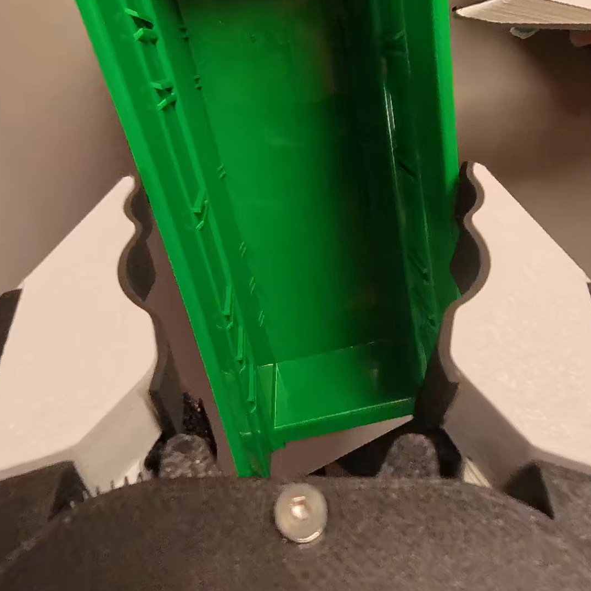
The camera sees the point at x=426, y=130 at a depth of 14 cm.
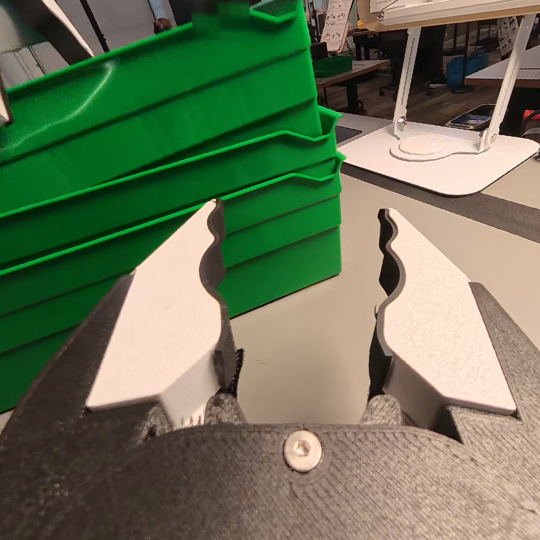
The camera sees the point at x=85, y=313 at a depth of 21 cm.
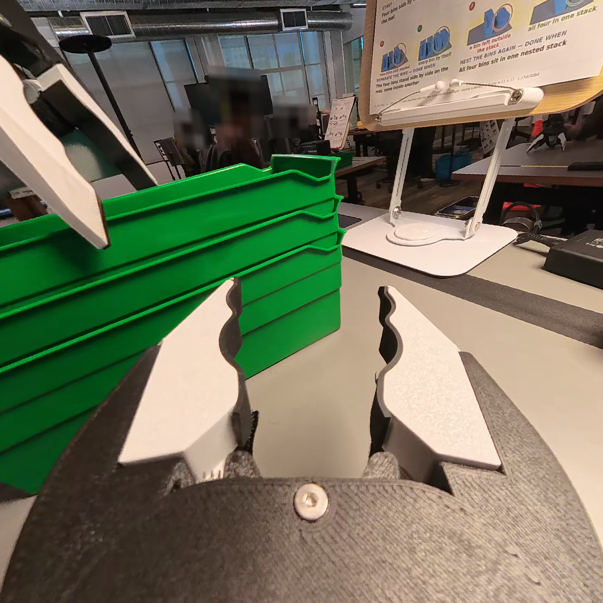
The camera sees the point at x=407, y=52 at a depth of 38 cm.
